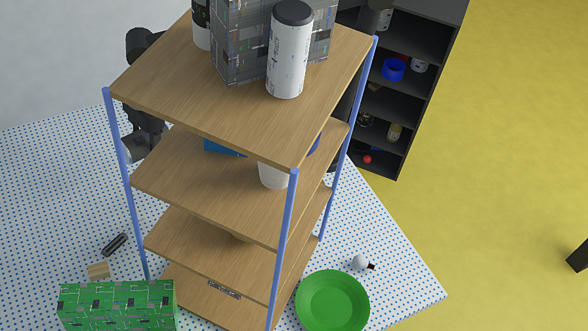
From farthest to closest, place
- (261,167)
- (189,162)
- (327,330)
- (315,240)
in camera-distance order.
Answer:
(315,240) → (327,330) → (189,162) → (261,167)

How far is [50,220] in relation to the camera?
1329 mm

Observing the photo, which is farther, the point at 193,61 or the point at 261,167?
the point at 261,167

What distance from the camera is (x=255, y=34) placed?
722 millimetres

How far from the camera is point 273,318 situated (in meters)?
1.221

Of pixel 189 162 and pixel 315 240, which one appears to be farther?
pixel 315 240

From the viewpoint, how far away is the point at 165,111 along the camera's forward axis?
73.5 centimetres

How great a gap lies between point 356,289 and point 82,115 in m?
0.893

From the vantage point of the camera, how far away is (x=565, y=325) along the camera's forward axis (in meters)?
2.250

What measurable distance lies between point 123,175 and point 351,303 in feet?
2.092

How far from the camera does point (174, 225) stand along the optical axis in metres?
1.104

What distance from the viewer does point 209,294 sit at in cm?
124.1

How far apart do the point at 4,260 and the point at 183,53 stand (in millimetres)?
767

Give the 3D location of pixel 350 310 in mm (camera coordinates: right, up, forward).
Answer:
(129, -332, 1261)

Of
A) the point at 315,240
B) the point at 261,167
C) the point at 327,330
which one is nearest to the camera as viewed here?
the point at 261,167

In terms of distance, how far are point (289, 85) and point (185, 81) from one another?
0.150 m

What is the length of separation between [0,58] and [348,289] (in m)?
1.000

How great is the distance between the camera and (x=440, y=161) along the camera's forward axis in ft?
8.967

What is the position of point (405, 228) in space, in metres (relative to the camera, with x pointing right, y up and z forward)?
(0.498, -0.284, 2.462)

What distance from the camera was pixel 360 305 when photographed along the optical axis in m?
1.262

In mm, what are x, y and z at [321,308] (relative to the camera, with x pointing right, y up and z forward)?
(64, -328, 1256)

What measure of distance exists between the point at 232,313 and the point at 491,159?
1.962 meters
